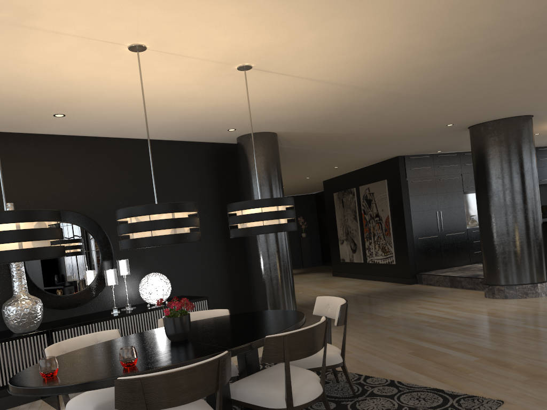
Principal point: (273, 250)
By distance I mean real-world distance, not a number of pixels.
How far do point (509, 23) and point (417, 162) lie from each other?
6740mm

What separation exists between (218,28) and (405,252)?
7889 mm

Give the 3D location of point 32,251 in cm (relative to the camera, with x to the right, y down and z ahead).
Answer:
(-122, 1, 240)

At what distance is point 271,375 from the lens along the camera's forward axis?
10.7 feet

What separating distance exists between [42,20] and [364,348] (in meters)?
4.30

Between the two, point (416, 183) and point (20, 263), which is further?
point (416, 183)

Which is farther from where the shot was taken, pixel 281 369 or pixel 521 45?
pixel 521 45

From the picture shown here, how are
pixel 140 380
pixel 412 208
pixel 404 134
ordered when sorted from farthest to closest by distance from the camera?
pixel 412 208 → pixel 404 134 → pixel 140 380

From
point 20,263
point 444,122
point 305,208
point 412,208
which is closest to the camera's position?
point 20,263

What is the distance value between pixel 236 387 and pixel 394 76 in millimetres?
3125

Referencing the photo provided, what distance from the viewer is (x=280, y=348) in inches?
113

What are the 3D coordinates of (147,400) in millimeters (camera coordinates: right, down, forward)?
(-613, 731, 2298)

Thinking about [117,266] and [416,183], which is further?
[416,183]

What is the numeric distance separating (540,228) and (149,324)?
231 inches

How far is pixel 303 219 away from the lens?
17.7 m

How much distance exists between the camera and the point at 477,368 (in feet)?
13.9

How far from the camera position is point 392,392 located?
12.7 feet

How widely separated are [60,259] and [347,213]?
8.38 meters

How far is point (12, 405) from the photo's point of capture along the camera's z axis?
4640mm

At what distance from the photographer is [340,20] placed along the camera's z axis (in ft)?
10.00

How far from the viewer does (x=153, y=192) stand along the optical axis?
5.77 metres

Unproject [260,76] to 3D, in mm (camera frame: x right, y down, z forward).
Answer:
(-105, -1459, 3949)

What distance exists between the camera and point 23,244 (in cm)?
243
